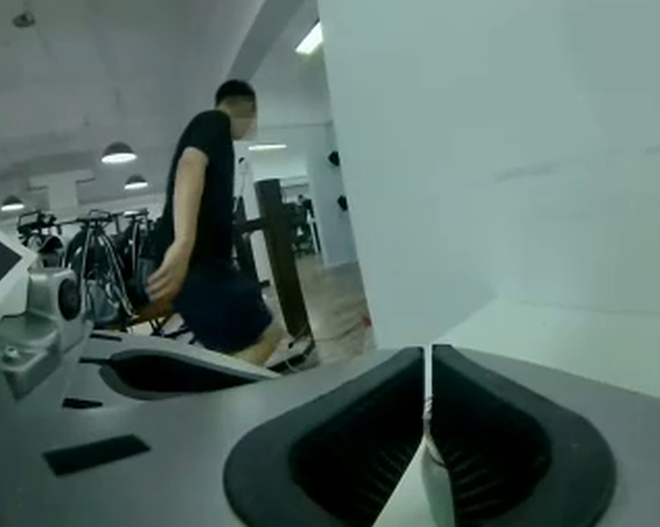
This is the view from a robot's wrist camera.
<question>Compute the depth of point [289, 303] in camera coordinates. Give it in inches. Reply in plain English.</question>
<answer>Relative to the camera, point [289, 303] sits at a depth of 94.9 in.</answer>
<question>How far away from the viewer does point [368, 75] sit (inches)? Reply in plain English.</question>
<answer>The camera sees point [368, 75] at a depth of 33.1 in.</answer>
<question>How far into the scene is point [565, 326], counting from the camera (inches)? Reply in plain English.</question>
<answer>Seen from the camera, point [565, 326] lies at a depth of 17.7 in.</answer>
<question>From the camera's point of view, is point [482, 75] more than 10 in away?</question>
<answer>yes</answer>
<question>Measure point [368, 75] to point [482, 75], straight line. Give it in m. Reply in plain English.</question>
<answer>Between point [368, 75] and point [482, 75], the distance is 0.429 m.</answer>
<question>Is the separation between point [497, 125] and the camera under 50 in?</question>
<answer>yes</answer>
